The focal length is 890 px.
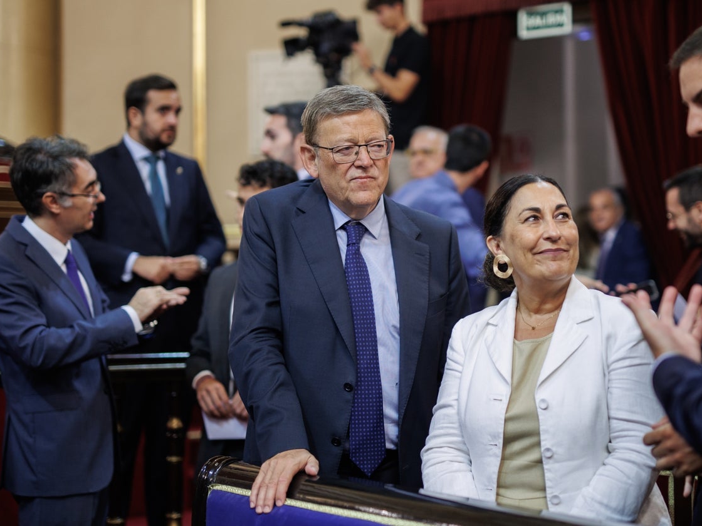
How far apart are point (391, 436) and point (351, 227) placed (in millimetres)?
557

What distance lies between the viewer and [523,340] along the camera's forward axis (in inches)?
85.4

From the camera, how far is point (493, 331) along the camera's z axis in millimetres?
2197

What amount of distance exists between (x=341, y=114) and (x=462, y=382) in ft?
2.46

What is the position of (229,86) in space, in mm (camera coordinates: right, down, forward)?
(-998, -1445, 7251)

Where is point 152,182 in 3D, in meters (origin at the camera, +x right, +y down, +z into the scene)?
(-0.98, -0.40, 4.36)

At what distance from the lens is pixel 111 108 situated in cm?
738

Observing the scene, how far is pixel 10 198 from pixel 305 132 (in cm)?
191

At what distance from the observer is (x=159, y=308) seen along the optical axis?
2924mm

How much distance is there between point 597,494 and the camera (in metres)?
1.90

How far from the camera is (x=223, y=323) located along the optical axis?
317cm

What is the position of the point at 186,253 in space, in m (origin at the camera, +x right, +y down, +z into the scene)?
(-0.80, -0.04, 4.32)

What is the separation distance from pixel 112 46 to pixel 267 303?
572 cm

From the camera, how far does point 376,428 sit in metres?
2.23

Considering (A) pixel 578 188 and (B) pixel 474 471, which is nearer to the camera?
(B) pixel 474 471

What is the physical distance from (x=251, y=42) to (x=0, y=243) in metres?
4.70

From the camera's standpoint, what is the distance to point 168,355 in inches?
130

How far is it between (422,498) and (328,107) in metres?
1.04

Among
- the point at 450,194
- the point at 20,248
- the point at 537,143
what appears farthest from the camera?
the point at 537,143

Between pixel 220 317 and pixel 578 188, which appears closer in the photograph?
pixel 220 317

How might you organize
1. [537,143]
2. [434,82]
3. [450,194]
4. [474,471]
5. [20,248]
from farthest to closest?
[537,143], [434,82], [450,194], [20,248], [474,471]

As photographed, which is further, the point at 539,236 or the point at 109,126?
the point at 109,126

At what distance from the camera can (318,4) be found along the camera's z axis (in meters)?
6.97
